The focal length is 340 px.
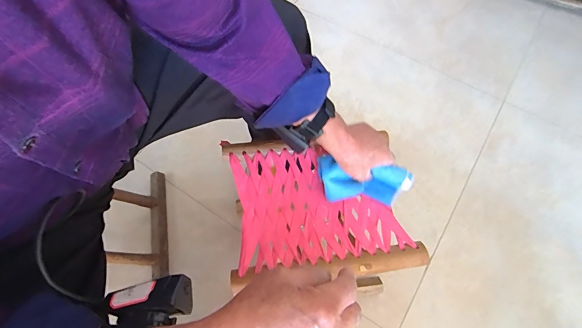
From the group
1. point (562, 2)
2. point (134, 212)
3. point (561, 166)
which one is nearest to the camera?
point (134, 212)

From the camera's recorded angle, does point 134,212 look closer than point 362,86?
Yes

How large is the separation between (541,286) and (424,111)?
540 mm

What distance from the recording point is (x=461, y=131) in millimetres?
996

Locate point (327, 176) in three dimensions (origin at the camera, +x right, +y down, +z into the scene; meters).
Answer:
(0.061, 0.021, 0.568)

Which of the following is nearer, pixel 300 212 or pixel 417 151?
pixel 300 212

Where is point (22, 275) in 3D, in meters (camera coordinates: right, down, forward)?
(-0.265, 0.110, 0.334)

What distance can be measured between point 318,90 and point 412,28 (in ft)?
3.170

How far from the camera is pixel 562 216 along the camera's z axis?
88.9 cm

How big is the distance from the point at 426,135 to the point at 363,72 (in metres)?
0.311

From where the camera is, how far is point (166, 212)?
84.6cm

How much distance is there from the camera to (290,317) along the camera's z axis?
247 mm

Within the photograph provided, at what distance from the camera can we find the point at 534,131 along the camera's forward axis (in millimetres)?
1000

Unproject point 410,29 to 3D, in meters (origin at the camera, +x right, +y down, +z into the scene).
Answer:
(0.438, -0.493, 1.243)

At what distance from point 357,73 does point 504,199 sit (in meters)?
0.588

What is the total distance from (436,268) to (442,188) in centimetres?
24.2

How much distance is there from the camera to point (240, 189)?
602 millimetres

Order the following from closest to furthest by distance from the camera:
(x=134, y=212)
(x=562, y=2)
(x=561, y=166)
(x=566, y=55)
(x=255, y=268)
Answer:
(x=255, y=268)
(x=134, y=212)
(x=561, y=166)
(x=566, y=55)
(x=562, y=2)

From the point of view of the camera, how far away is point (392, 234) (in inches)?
22.20

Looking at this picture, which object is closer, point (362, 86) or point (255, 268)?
point (255, 268)

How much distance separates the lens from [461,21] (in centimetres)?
117.5

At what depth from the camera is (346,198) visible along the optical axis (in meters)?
0.593

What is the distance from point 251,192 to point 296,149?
12.1 centimetres
